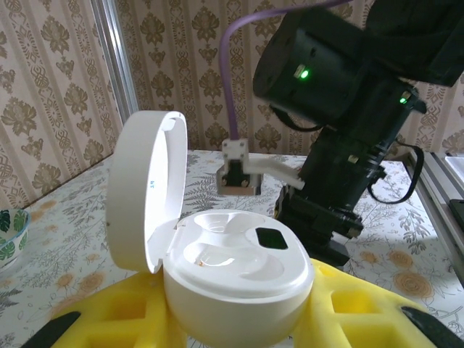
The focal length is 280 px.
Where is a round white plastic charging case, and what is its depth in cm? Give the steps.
Position in the image: (237, 293)
Edge pixels: (114, 152), (286, 335)
Apparent size = √((286 − 114)² + (335 − 152)²) = 251 px
True size ≈ 5.6 cm
Depth = focal length × true size ÷ apparent size = 280 × 5.6 ÷ 251 = 6.2 cm
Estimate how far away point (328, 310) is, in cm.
6.0
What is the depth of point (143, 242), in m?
0.061
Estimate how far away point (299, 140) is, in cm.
70.6
